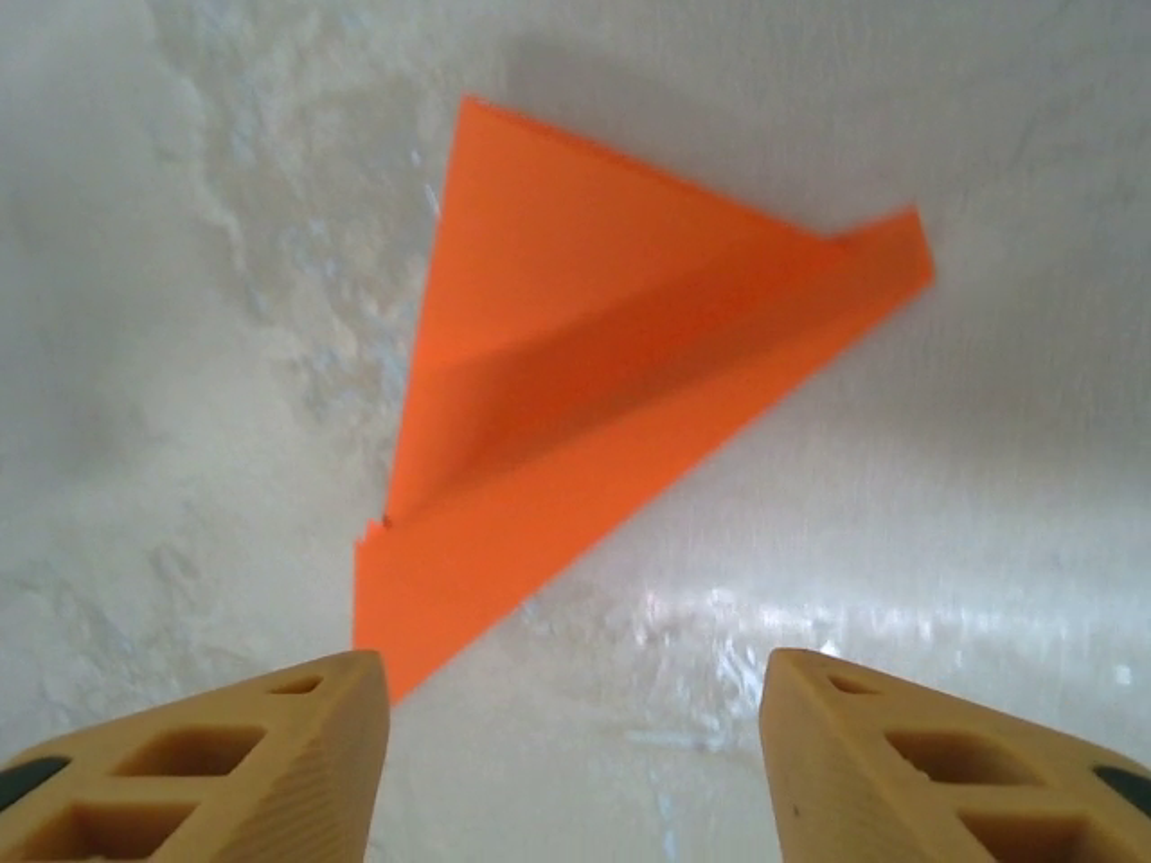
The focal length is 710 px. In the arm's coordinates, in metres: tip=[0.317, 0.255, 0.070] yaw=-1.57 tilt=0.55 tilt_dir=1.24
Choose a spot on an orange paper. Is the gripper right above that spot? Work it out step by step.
Orange paper: pixel (617, 313)
Going straight down, the gripper lands at: (723, 524)
Gap right in the picture ≈ -0.023 m
Gap up in the picture ≈ 0.040 m
Picture right, in the arm's axes = (cos(yaw), sin(yaw)) = (cos(-1.57), sin(-1.57)) = (0.001, -1.000)
Picture up, in the arm's axes = (-sin(yaw), cos(yaw)) = (1.000, 0.001)
Move = gap right × picture right + gap up × picture up = -0.023 × (0.001, -1.000) + 0.040 × (1.000, 0.001) = (0.040, 0.023) m
Goal = tip + move = (0.317, 0.255) + (0.040, 0.023) = (0.357, 0.278) m
Distance to move = √(0.040² + 0.023²) = 0.046 m
Lined up (within 0.02 m)? 0.046 ≥ 0.02, so no
